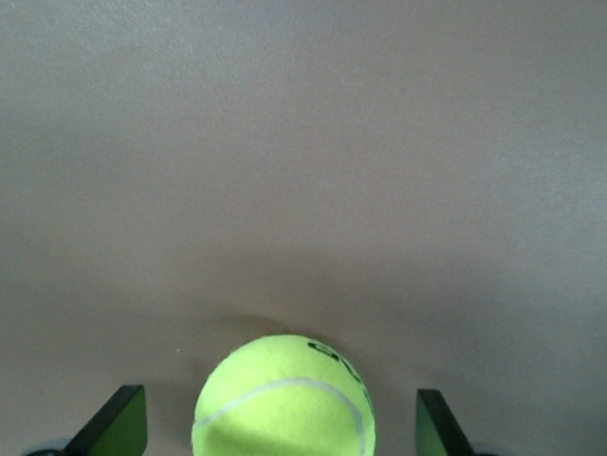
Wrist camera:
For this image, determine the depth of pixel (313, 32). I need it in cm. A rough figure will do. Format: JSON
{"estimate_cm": 18}
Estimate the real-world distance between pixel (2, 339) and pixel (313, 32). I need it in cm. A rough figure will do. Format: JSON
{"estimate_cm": 18}
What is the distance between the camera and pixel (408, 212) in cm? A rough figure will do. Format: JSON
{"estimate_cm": 19}
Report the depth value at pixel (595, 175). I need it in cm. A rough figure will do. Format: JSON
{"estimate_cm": 19}
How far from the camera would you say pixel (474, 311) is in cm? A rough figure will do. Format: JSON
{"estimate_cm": 20}
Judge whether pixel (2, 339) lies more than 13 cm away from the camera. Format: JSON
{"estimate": true}
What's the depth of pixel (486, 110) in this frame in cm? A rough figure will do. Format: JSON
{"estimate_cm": 19}
